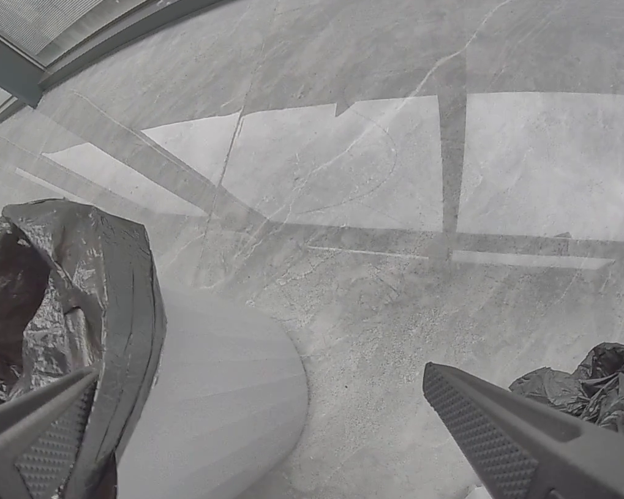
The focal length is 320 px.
I need to know which of the spot at (289, 355) and the spot at (213, 242) is farther from the camera. Use a full sentence.
Between the spot at (289, 355) and the spot at (213, 242), the greater distance from the camera belongs to the spot at (213, 242).

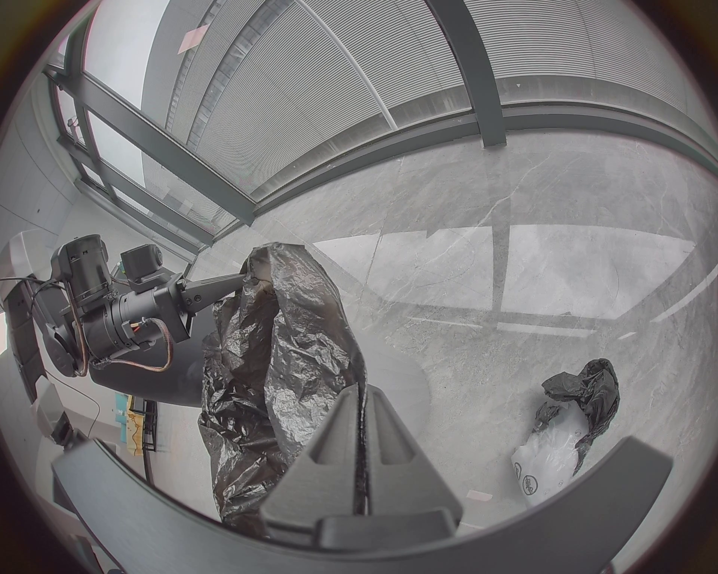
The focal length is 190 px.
I need to know which of the spot at (359, 264) and the spot at (461, 414) is farther from the camera. Use a full sentence.
Between the spot at (359, 264) and the spot at (461, 414), the greater distance from the camera belongs to the spot at (359, 264).

